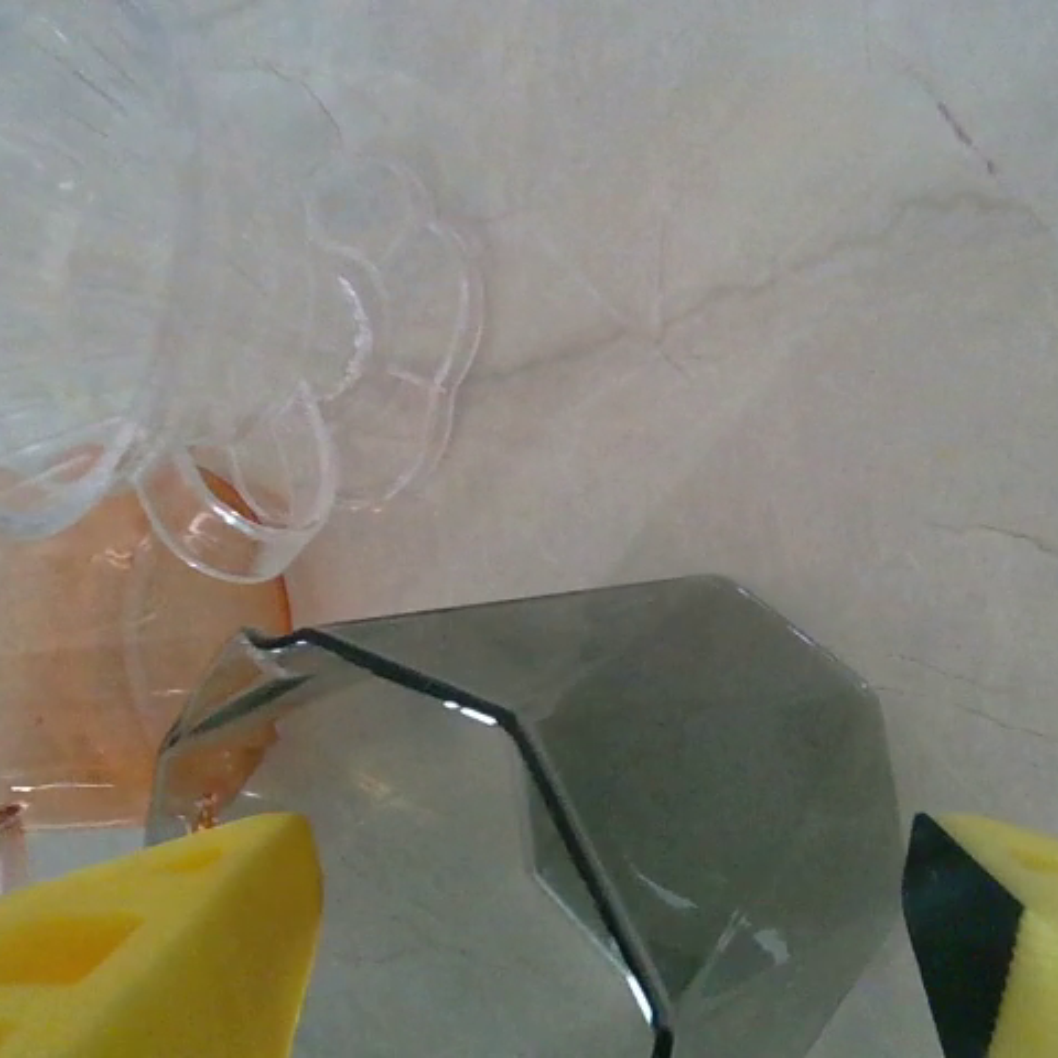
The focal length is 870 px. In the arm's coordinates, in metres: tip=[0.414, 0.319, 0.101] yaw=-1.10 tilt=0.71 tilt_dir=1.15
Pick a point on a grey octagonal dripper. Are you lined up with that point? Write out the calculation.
Grey octagonal dripper: pixel (602, 814)
Spot straight below the gripper: (614, 858)
Offset right in the image ~ 0.000 m
Offset up in the image ~ 0.004 m
Image right, in the arm's axes = (cos(yaw), sin(yaw)) = (cos(-1.10), sin(-1.10)) = (0.454, -0.891)
Image up, in the arm's axes = (-sin(yaw), cos(yaw)) = (0.891, 0.454)
Move = offset right * image right + offset up * image up = 0.000 * (0.454, -0.891) + 0.004 * (0.891, 0.454) = (0.004, 0.002) m
Goal = tip + move = (0.414, 0.319) + (0.004, 0.002) = (0.418, 0.321) m
Distance to move = sqrt(0.004**2 + 0.002**2) = 0.004 m
Lined up (within 0.02 m)? 0.004 < 0.02, so yes
